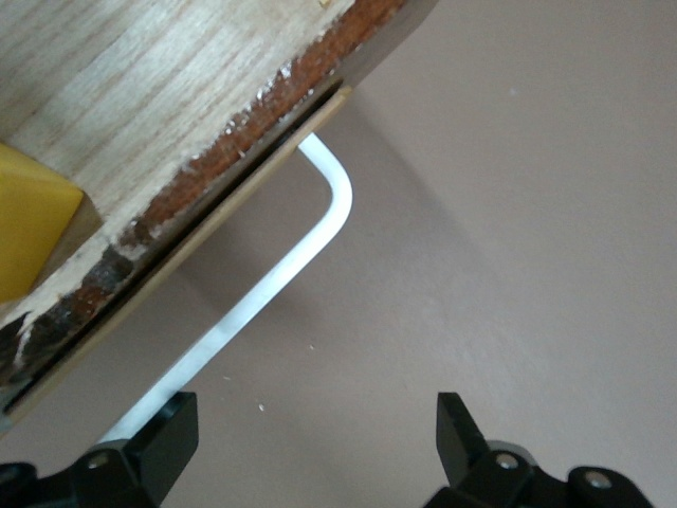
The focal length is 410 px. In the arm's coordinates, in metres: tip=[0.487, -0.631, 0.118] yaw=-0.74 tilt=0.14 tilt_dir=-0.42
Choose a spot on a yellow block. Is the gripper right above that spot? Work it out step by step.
Yellow block: at (38, 200)
Spot straight below the gripper: (303, 339)
Error right in the picture ≈ -0.099 m
Error up in the picture ≈ 0.086 m
Picture right, in the arm's axes = (cos(yaw), sin(yaw)) = (cos(-0.74), sin(-0.74)) = (0.738, -0.674)
Picture up, in the arm's axes = (-sin(yaw), cos(yaw)) = (0.674, 0.738)
Move = error right · picture right + error up · picture up = -0.099 · (0.738, -0.674) + 0.086 · (0.674, 0.738) = (-0.015, 0.130) m
Target = tip + move = (0.487, -0.631) + (-0.015, 0.130) = (0.472, -0.501) m
Length of the move = √((-0.015)² + 0.130²) = 0.131 m
Lined up (within 0.02 m)? 0.131 ≥ 0.02, so no
